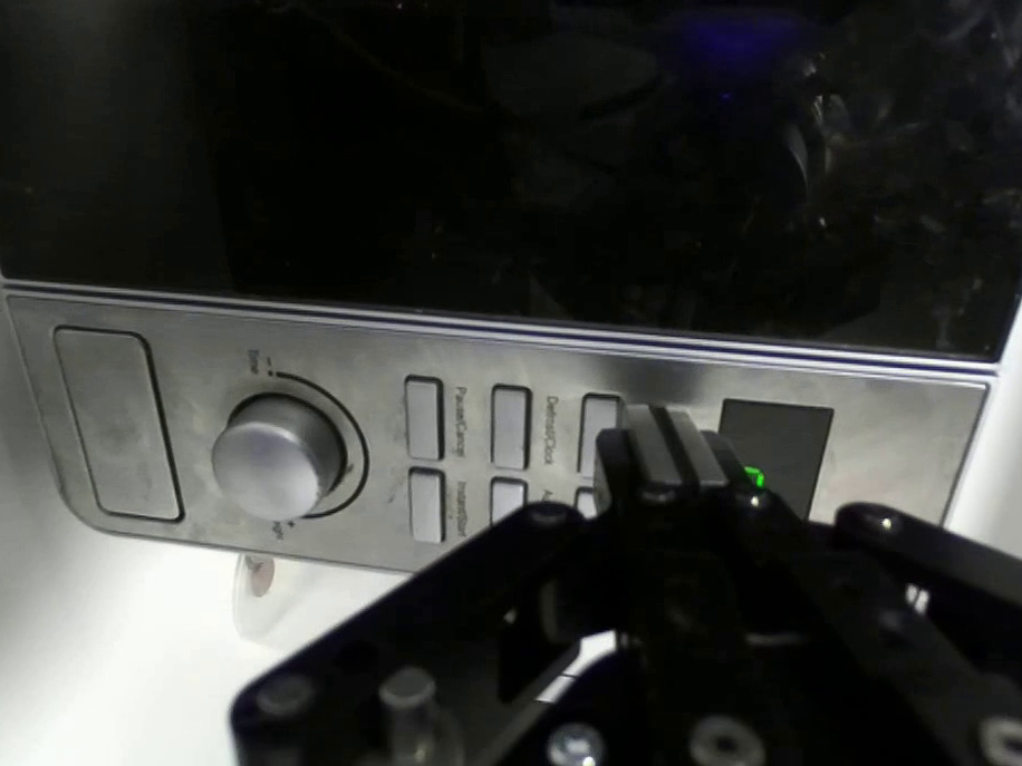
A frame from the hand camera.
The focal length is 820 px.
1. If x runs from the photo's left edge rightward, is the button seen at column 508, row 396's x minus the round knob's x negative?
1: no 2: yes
1
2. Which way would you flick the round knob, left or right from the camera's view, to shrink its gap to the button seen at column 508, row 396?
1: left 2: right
2
